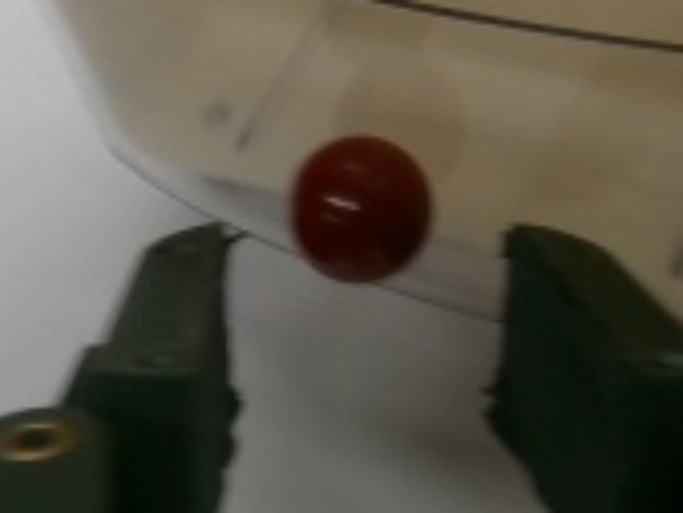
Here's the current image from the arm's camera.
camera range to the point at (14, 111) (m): 0.200
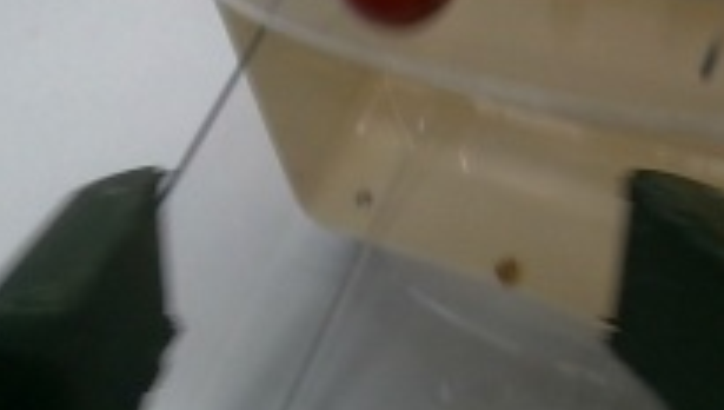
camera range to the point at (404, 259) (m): 0.235
